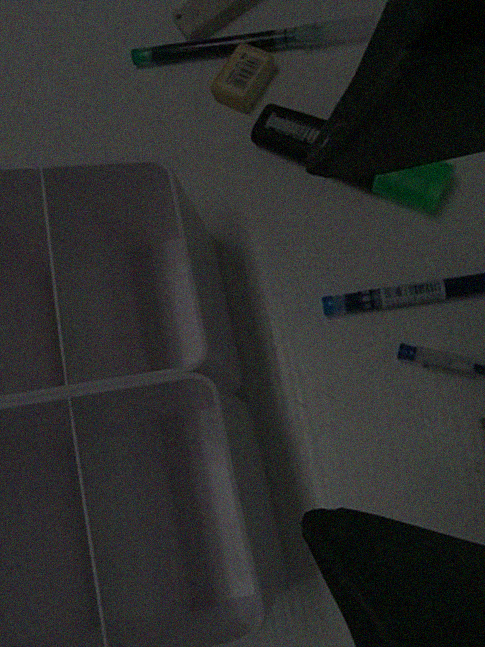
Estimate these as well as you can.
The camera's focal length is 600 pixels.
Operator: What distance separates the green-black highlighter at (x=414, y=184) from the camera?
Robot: Roughly 285 millimetres
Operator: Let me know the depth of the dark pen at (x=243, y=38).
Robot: Roughly 338 millimetres
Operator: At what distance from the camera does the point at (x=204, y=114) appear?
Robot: Roughly 337 millimetres
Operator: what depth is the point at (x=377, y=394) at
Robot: Roughly 279 millimetres
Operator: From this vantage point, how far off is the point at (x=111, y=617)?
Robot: Roughly 193 millimetres
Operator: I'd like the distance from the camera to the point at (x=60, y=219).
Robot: Roughly 235 millimetres
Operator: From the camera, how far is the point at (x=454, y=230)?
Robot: Roughly 291 millimetres
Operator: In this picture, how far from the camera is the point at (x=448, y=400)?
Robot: Roughly 271 millimetres
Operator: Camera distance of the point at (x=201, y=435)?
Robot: Roughly 287 millimetres
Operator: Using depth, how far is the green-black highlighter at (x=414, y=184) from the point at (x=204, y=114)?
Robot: Roughly 127 millimetres
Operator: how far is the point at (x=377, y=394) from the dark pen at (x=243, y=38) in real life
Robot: Roughly 213 millimetres
